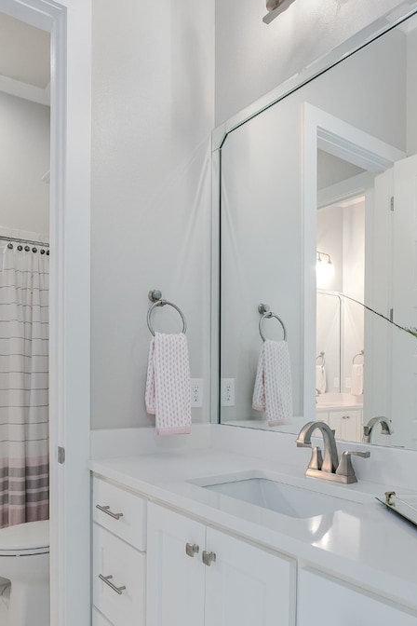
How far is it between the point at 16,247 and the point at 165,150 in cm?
111

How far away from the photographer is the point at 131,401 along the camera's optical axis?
5.64 feet

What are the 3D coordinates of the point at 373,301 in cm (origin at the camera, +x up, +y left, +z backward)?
(3, -44, -137)

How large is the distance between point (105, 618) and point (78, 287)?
1.01m

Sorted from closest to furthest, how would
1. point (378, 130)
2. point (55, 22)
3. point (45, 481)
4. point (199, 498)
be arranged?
point (199, 498)
point (378, 130)
point (55, 22)
point (45, 481)

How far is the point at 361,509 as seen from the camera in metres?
1.04

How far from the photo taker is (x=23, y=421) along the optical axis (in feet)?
8.16

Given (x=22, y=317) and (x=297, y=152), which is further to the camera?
(x=22, y=317)

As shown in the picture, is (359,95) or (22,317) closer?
(359,95)

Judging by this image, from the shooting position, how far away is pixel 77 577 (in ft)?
4.99

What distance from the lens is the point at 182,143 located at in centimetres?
195

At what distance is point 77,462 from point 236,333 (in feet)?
2.40

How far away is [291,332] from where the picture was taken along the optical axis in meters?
1.65

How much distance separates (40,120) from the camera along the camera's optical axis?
3.25 m

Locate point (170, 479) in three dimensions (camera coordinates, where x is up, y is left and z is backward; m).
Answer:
(-0.44, 0.10, -1.30)

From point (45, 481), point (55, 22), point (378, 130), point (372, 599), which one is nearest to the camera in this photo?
point (372, 599)

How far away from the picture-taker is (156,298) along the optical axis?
5.92ft

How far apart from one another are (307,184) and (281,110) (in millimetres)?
310

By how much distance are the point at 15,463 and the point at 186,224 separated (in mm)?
1481

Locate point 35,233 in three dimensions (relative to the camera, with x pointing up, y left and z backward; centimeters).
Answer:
(49, 107, -312)

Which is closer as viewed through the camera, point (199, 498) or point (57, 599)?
point (199, 498)

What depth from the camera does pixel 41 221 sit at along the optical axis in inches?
126

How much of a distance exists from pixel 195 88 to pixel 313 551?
1.75 metres
